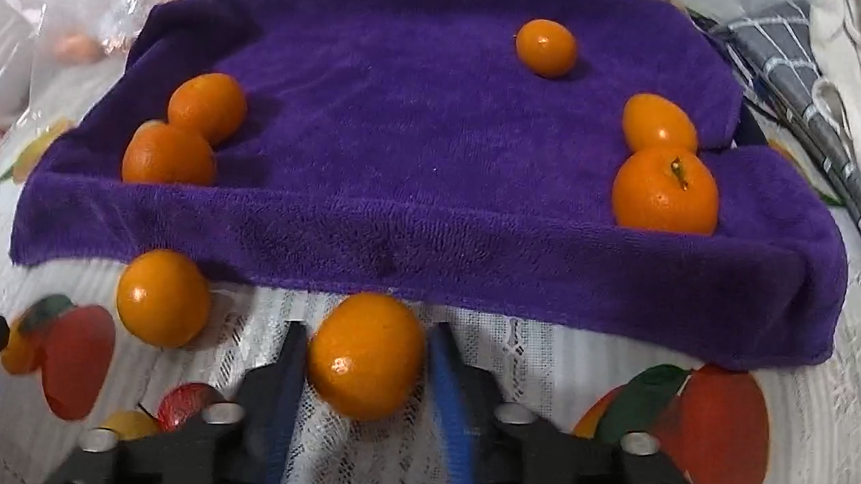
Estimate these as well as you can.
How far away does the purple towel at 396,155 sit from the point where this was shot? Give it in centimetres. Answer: Roughly 17.6 centimetres
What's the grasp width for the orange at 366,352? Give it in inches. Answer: Roughly 1.1 inches
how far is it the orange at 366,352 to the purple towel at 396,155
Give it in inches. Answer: Roughly 3.9 inches
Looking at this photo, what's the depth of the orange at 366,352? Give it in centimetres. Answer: Roughly 9.8 centimetres
